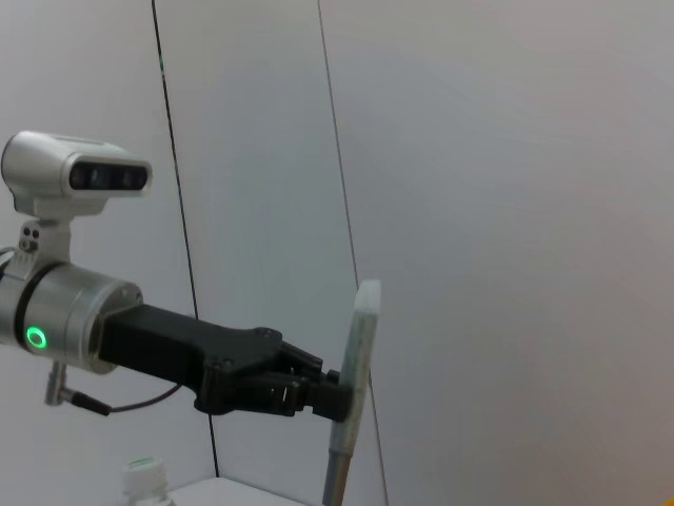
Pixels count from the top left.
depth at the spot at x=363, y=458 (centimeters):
75.1
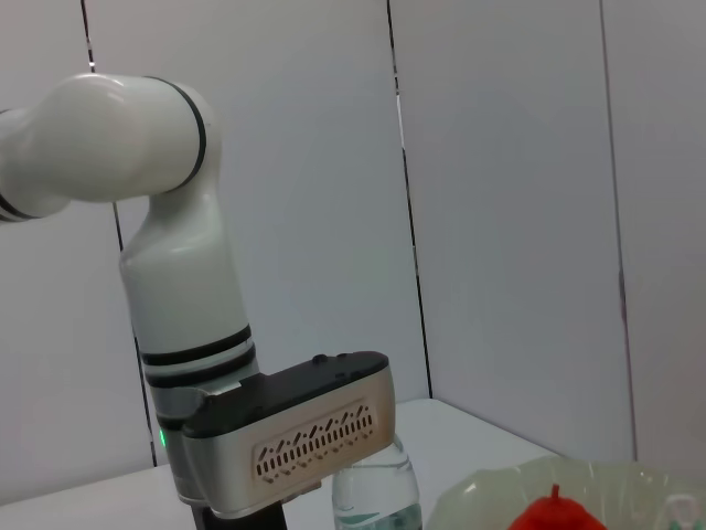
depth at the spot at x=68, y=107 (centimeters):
30.7
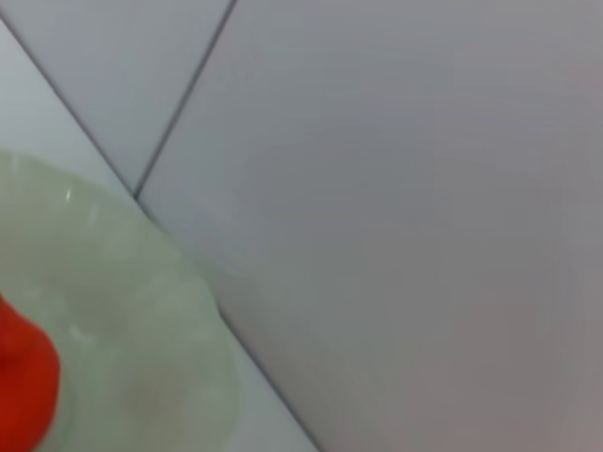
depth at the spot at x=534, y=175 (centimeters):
35.6
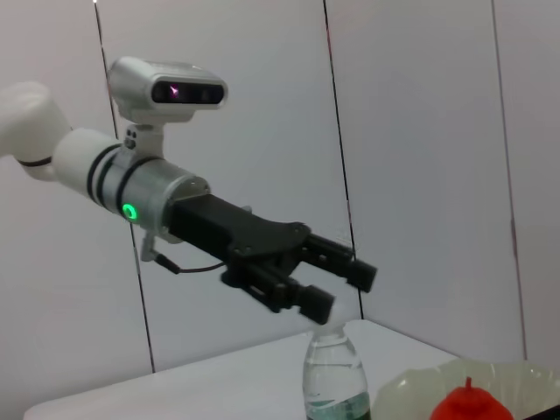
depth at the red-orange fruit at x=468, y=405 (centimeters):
50.3
